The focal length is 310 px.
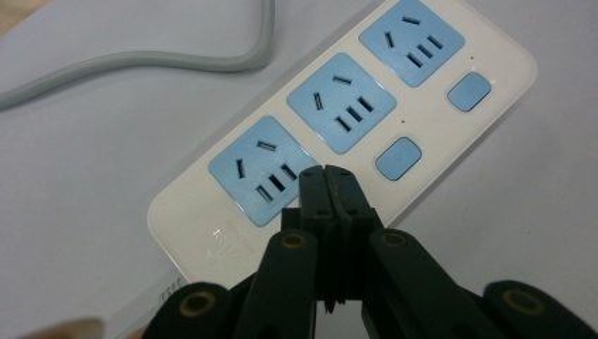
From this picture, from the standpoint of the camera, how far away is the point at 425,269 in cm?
6.1

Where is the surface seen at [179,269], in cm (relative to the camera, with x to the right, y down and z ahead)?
(-4.5, 3.8, 11.6)

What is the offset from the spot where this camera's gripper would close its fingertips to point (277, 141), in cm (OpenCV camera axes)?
(-1.8, -1.9, 1.1)

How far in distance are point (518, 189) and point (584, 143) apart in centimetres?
4.3

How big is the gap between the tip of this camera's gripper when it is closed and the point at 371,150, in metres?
0.026

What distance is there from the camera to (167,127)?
0.161m

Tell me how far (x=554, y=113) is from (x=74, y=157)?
0.250 metres

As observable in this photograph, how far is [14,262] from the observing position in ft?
0.486

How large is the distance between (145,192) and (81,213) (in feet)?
0.112

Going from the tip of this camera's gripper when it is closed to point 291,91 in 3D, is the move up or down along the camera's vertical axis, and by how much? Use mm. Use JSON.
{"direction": "up", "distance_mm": 41}

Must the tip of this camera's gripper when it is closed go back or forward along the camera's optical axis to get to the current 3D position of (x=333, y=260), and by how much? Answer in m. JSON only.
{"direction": "back", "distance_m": 0.035}

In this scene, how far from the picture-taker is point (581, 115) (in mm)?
155

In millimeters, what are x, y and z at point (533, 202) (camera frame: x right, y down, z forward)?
(113, 16, 146)

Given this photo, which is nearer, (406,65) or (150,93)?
(406,65)

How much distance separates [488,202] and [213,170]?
0.422ft

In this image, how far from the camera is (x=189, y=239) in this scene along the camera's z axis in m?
0.118

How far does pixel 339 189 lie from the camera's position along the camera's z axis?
8.7 centimetres

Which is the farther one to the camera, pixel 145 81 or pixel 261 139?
pixel 145 81

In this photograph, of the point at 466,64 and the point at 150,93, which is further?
the point at 150,93

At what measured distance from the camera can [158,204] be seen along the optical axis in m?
0.122

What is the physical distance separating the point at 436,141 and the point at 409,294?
8.4 centimetres

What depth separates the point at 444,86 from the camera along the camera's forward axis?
0.418 feet

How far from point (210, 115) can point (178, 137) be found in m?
0.020

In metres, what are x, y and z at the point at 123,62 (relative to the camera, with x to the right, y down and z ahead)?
(-0.096, -0.059, 0.167)

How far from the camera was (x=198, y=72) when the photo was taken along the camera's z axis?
167 mm
